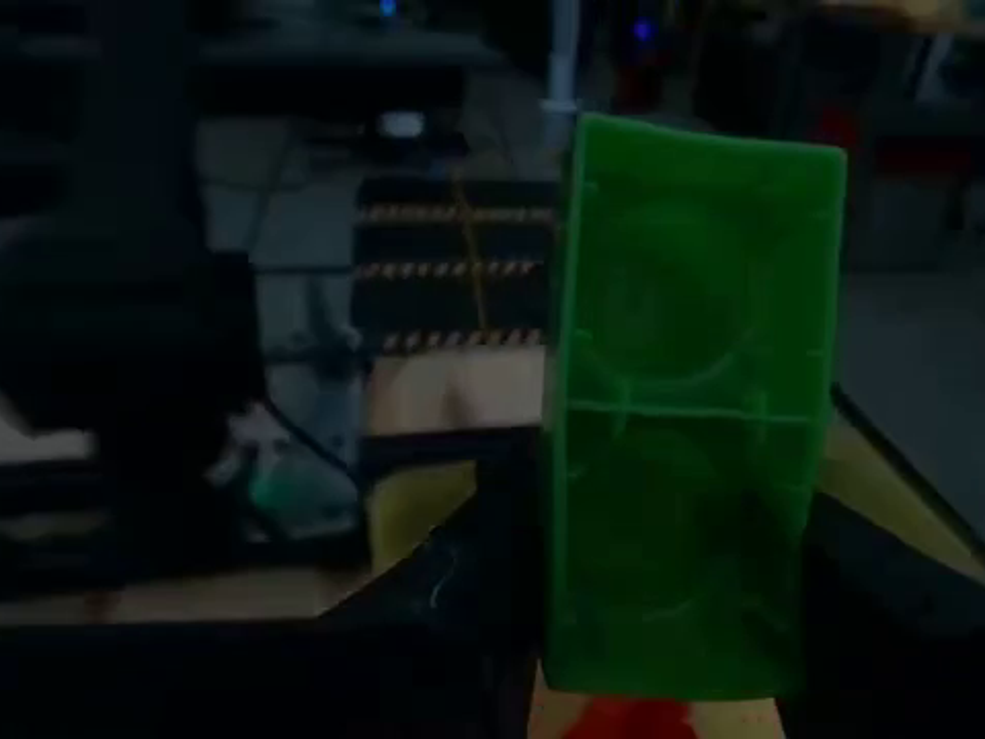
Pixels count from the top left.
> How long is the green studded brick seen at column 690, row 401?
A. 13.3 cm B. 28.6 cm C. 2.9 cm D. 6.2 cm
D.
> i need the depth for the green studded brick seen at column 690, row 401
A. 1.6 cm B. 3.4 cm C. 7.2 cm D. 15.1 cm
C.
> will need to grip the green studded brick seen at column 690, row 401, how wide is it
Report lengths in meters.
0.031 m
